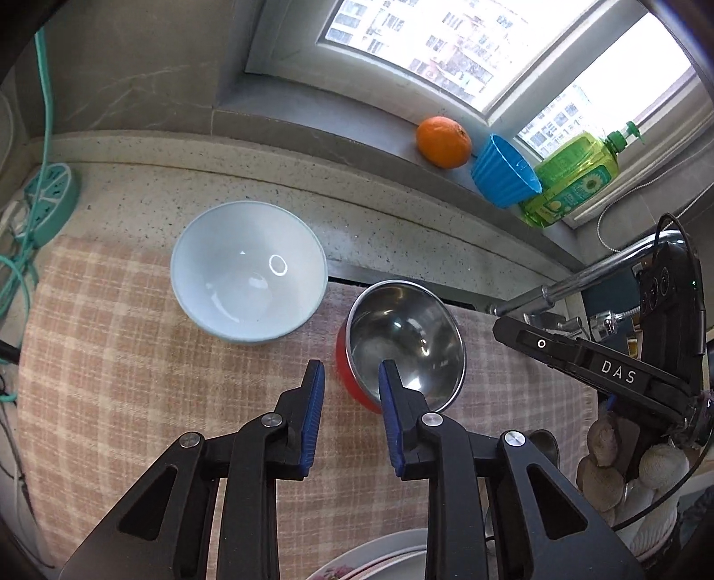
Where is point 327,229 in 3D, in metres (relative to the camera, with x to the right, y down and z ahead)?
(-0.029, -0.080, 0.318)

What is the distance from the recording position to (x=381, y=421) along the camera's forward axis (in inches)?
8.74

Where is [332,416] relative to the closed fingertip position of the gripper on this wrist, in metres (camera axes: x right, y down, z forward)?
(-0.016, 0.064, 0.079)

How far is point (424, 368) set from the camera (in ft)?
0.77

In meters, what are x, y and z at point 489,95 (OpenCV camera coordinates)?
(0.220, -0.322, 0.311)

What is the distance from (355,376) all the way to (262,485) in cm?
12.8

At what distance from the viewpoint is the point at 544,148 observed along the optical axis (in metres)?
0.40

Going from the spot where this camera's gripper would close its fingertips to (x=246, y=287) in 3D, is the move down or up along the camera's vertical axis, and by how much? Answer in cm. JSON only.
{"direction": "up", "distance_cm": 4.2}

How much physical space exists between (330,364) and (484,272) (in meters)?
0.32

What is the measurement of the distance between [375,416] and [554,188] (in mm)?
428

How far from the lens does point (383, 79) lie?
0.28m

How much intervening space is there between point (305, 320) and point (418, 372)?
12.2 cm

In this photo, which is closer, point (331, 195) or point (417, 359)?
point (417, 359)

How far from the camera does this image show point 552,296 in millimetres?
289

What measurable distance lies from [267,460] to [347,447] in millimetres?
166

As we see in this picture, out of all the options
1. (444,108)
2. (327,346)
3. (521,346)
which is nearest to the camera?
(521,346)

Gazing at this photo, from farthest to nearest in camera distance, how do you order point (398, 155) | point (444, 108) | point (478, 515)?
point (444, 108)
point (398, 155)
point (478, 515)

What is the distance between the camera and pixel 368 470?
20.2 centimetres

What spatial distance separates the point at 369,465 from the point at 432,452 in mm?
171

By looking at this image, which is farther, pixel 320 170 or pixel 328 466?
pixel 320 170

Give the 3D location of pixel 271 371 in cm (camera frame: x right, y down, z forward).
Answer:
(-6.4, 5.9, 20.5)

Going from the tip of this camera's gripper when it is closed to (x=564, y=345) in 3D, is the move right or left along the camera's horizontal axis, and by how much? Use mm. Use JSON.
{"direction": "right", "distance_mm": 120}

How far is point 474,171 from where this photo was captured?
13.77 inches

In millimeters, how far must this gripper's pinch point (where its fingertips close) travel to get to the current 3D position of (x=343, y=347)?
56

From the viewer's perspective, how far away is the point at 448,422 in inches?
2.94

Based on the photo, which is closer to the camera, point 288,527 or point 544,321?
point 288,527

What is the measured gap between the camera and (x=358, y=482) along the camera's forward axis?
0.639 ft
